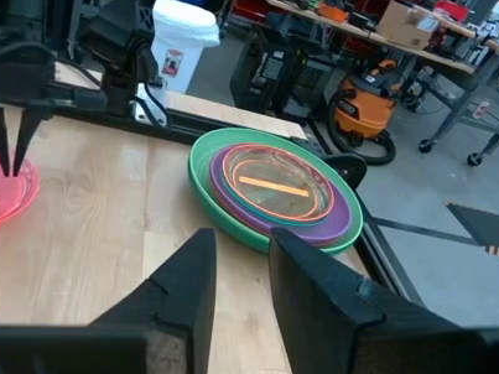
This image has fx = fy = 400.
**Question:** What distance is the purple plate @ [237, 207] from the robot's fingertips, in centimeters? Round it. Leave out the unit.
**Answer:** 36

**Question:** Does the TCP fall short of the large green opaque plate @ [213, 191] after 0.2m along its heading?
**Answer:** yes

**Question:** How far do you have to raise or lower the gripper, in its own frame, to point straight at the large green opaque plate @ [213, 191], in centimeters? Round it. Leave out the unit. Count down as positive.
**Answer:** 14

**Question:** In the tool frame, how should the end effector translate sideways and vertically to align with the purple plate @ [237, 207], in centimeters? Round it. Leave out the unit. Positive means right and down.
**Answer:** (3, 15)

